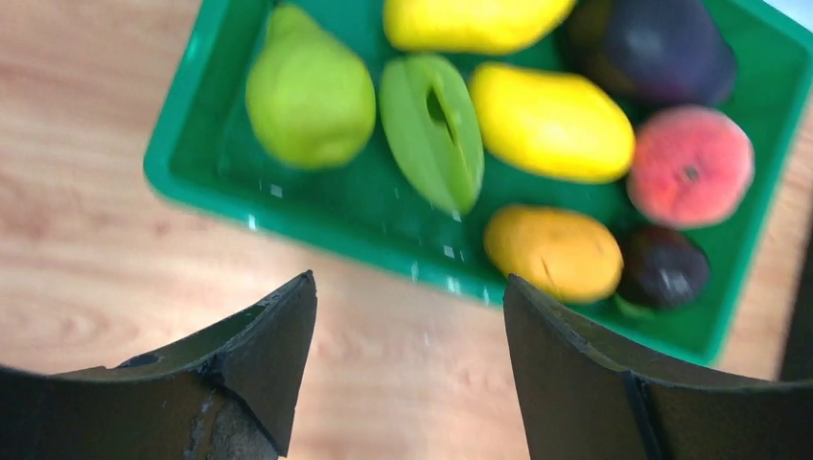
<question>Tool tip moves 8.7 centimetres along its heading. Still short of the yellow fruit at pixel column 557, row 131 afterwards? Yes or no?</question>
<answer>yes</answer>
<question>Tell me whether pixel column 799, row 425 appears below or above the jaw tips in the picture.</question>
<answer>below</answer>
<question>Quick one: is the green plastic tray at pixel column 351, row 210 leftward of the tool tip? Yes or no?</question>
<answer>yes</answer>
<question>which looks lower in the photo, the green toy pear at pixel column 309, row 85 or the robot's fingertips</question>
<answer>the robot's fingertips</answer>
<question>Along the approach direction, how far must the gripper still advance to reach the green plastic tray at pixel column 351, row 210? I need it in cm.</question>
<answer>10.6 centimetres</answer>
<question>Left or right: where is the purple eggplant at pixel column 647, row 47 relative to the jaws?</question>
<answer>right</answer>
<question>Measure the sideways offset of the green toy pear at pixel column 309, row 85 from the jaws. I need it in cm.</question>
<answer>left 5.0 centimetres</answer>
